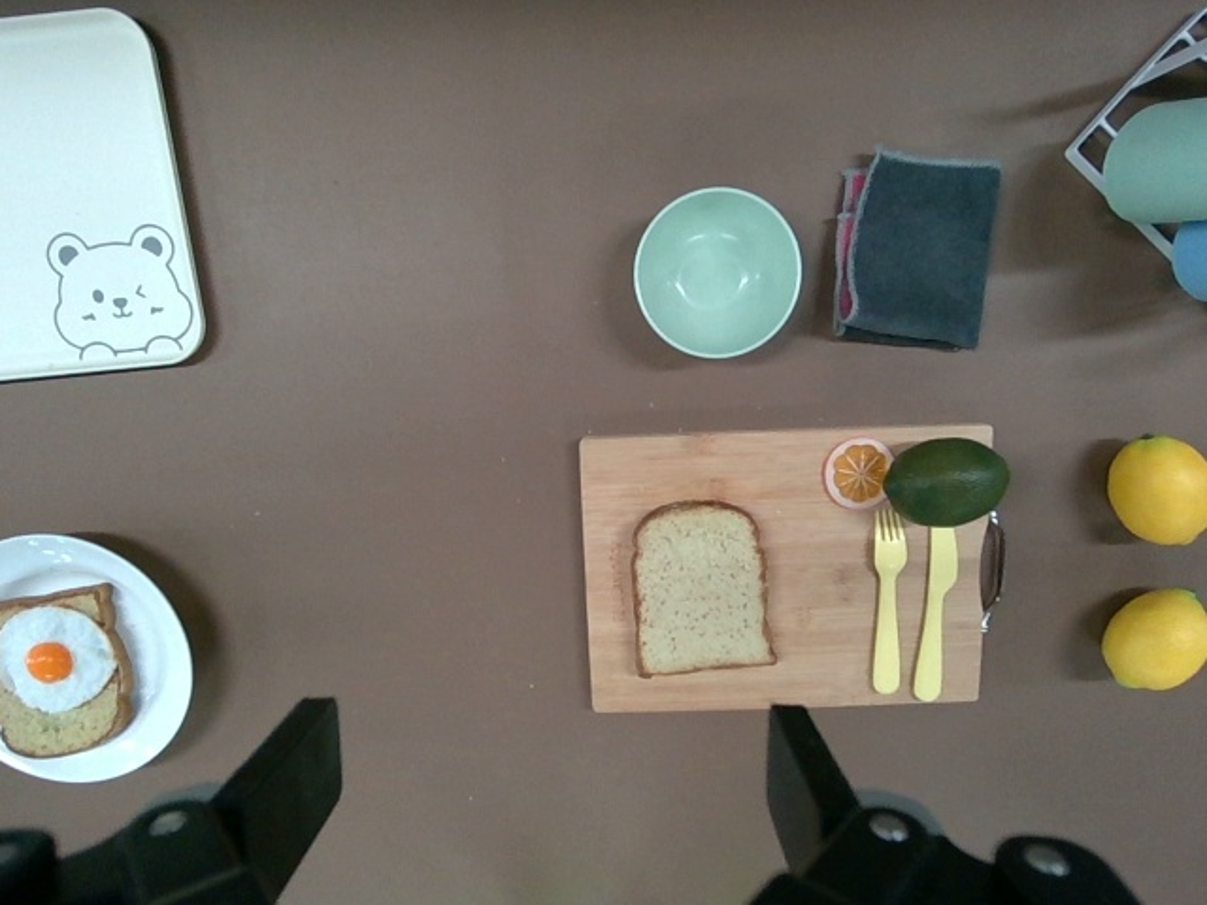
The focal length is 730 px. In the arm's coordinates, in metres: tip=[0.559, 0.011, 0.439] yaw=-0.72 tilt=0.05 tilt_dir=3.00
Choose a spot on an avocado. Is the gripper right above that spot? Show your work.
Avocado: pixel (945, 481)
Where the gripper would land: (611, 453)
Offset right in the picture ~ 0.241 m
Offset up in the picture ~ -0.013 m
Picture right, in the arm's axes = (cos(yaw), sin(yaw)) = (cos(-0.72), sin(-0.72)) = (0.752, -0.659)
Picture up, in the arm's axes = (-sin(yaw), cos(yaw)) = (0.659, 0.752)
Move = offset right * picture right + offset up * picture up = 0.241 * (0.752, -0.659) + (-0.013) * (0.659, 0.752) = (0.173, -0.169) m
New position = tip + move = (0.559, 0.011) + (0.173, -0.169) = (0.732, -0.158) m
Length of the move = sqrt(0.173**2 + (-0.169)**2) = 0.242 m
Lined up (within 0.02 m)? 0.242 >= 0.02, so no
